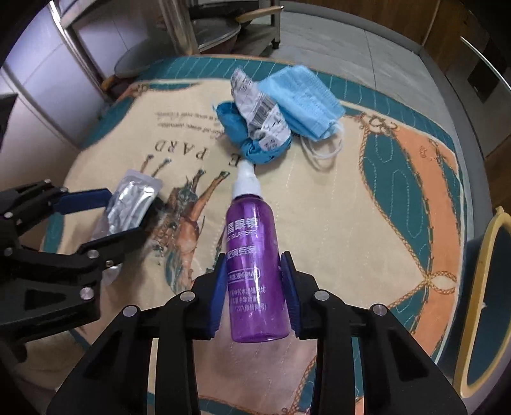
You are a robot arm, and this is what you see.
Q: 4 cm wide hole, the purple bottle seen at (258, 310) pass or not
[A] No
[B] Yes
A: [B] Yes
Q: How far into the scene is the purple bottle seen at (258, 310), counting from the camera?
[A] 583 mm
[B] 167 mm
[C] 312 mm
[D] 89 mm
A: [D] 89 mm
